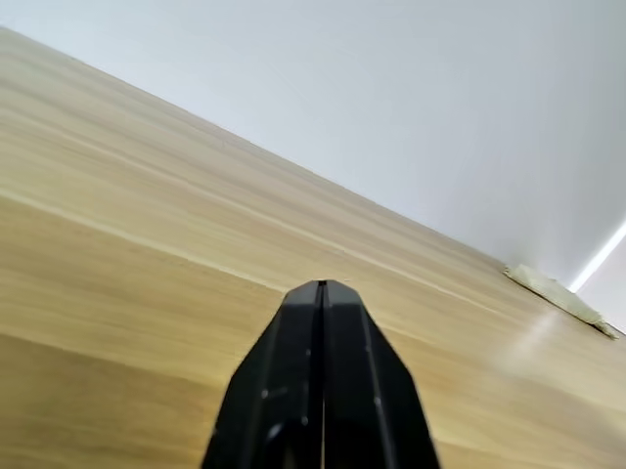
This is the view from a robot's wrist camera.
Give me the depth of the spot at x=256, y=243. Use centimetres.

24.2

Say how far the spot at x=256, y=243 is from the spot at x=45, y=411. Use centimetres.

16.8

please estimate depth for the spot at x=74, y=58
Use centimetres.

46.8

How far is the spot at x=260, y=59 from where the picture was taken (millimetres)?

503

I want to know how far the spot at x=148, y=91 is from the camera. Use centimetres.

50.7

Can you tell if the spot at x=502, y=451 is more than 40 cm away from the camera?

no

